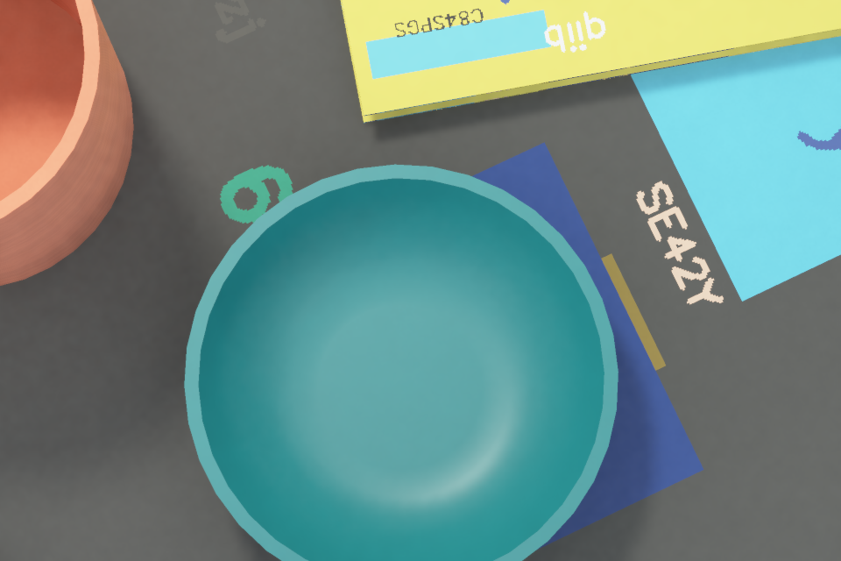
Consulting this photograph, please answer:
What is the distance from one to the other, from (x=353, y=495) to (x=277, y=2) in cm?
11.4

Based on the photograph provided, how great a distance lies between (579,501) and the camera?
54.1 centimetres

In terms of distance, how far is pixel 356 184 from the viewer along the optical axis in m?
0.549

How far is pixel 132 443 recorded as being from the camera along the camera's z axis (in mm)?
566

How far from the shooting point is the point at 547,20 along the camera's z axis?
571mm

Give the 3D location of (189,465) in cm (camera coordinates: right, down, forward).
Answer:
(-5.2, 4.1, 56.6)

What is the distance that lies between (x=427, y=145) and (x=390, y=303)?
0.124 feet

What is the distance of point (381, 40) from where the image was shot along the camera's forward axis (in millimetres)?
569

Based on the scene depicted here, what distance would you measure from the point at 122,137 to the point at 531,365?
10.3cm

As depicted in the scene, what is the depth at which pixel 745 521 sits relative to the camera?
56.7 cm

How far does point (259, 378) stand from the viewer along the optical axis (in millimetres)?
560

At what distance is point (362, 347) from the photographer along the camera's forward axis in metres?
0.566

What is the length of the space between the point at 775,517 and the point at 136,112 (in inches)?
6.72

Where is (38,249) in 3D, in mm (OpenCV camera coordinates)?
(-82, -7, 544)

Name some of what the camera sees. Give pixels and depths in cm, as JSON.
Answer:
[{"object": "bowl", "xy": [401, 372], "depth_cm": 56.6}]
